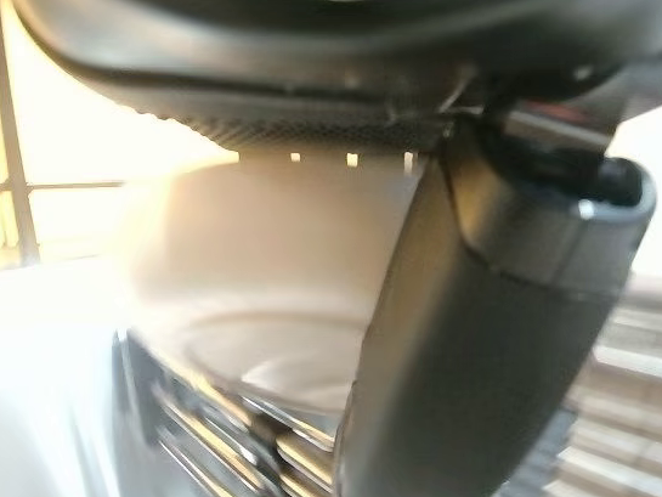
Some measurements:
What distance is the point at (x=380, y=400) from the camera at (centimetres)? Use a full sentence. The point at (x=380, y=400) sits 7 cm from the camera.
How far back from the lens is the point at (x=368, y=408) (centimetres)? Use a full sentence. From the viewpoint of this photo, the point at (x=368, y=408) is 7 cm away.
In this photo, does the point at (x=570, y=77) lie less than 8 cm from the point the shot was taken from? Yep
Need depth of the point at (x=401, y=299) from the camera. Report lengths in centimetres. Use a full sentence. The point at (x=401, y=299) is at a depth of 7 cm.
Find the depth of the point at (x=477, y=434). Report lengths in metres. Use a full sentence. The range from the camera to the point at (x=477, y=434) is 0.07 m.
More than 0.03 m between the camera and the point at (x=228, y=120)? Yep
